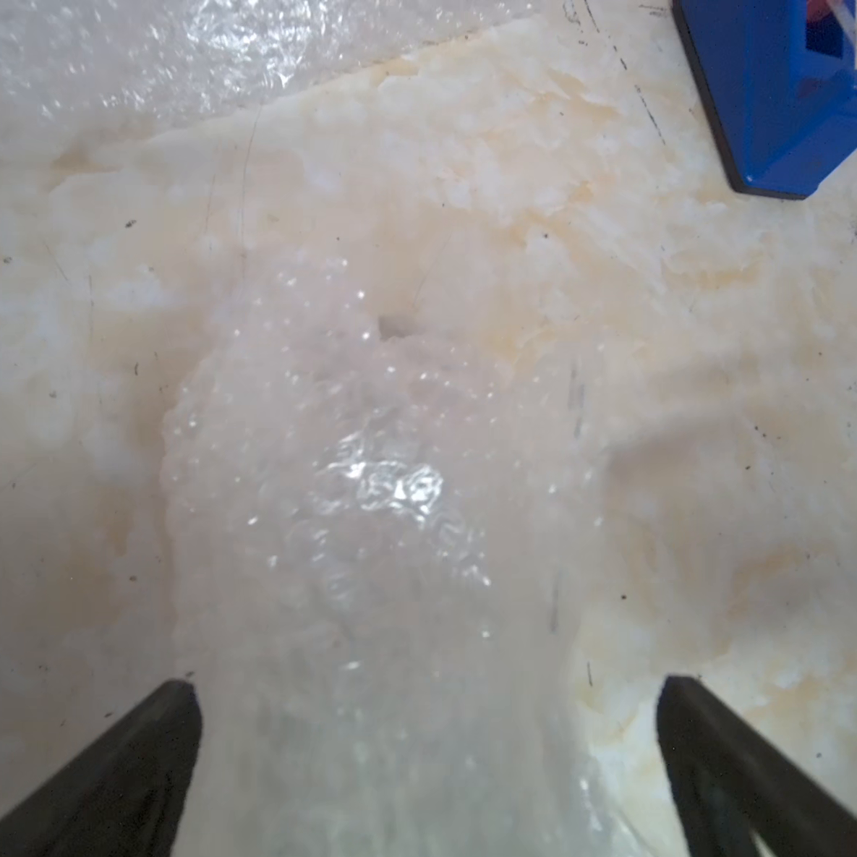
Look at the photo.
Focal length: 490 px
Lining up the fingers on the blue dispenser located at (792, 106) means moving them 200 millimetres to the right and 116 millimetres up.
Looking down the gripper's axis, the fingertips are behind the blue dispenser located at (792, 106) by 248 millimetres.
